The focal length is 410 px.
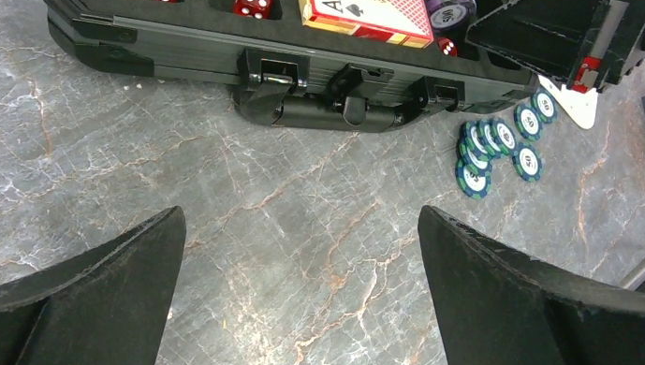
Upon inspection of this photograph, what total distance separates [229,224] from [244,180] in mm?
29

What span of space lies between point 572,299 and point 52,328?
9.0 centimetres

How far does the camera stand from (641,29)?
195 mm

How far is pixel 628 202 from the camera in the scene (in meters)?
0.477

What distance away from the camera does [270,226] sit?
0.255m

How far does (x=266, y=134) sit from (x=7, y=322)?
0.706 ft

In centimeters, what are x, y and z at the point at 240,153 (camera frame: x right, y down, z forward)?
(-5.3, -1.9, 25.6)

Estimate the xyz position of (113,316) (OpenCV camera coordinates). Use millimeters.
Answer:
(-48, 31, 93)

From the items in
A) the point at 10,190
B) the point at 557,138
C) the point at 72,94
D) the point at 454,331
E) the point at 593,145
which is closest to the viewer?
the point at 454,331

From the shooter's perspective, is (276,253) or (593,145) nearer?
(276,253)

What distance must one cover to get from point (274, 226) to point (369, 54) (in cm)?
11.9

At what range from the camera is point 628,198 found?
478mm

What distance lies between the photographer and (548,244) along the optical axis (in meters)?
0.387

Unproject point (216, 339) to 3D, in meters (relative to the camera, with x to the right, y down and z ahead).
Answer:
(-0.059, 0.087, 0.225)

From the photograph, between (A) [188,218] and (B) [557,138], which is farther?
(B) [557,138]

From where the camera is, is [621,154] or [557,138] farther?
[621,154]

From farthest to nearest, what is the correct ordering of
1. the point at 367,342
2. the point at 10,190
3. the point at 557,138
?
the point at 557,138 → the point at 367,342 → the point at 10,190

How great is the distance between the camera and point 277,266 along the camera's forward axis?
0.252 meters

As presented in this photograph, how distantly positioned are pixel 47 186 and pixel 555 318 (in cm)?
22.3

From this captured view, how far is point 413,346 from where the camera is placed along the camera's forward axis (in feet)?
0.946

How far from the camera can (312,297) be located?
25.9 cm

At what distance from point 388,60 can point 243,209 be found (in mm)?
127

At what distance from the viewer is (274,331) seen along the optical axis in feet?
0.796
